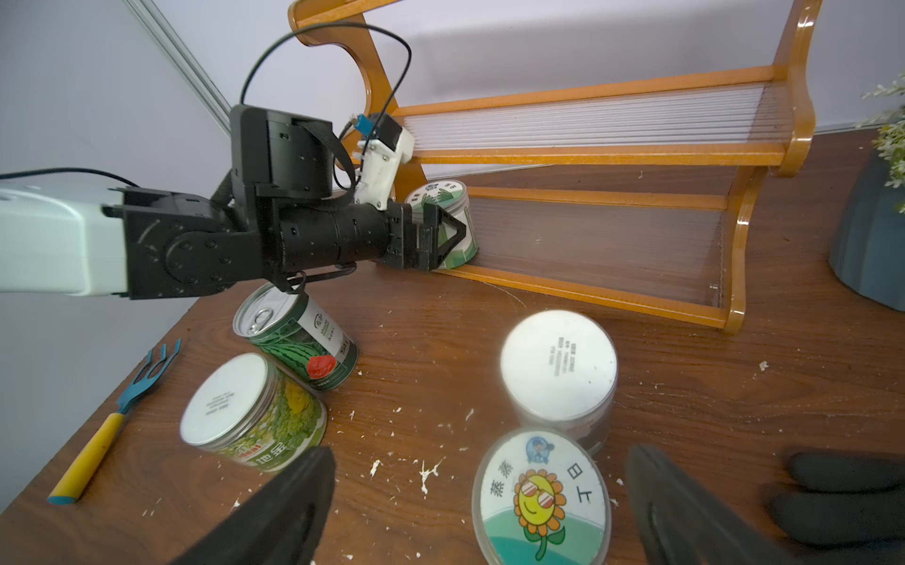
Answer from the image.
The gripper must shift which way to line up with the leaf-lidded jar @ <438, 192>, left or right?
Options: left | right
left
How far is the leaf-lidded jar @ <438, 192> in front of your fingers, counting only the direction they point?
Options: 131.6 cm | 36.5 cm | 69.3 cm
36.5 cm
